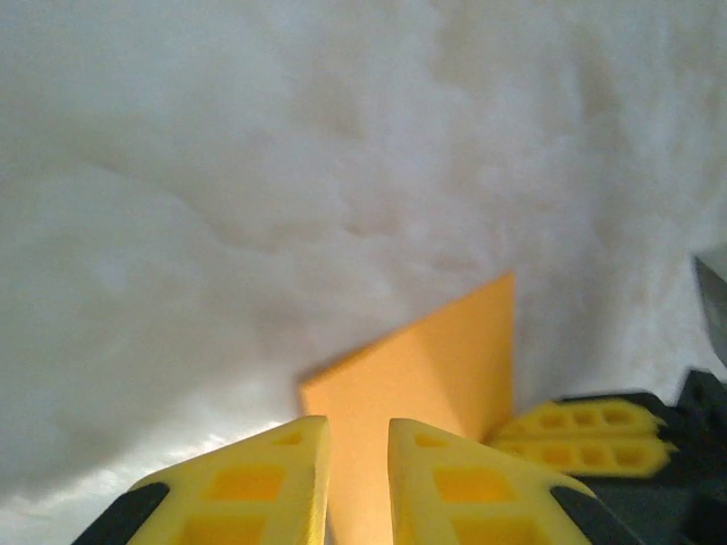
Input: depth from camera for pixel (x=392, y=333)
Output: 5 in
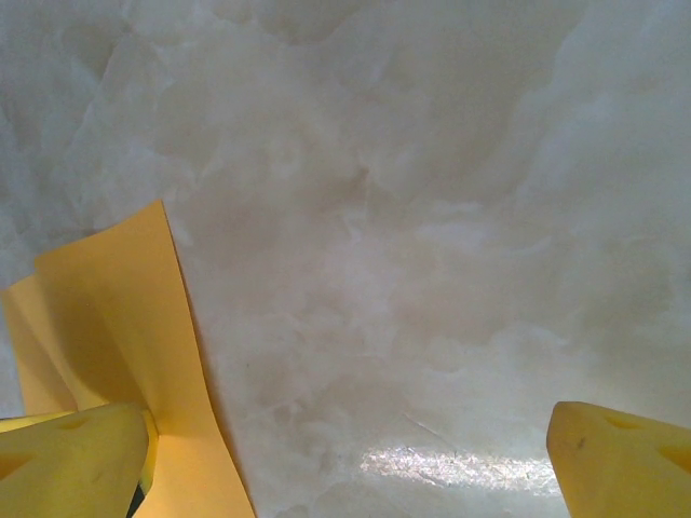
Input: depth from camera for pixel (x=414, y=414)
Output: 5 in
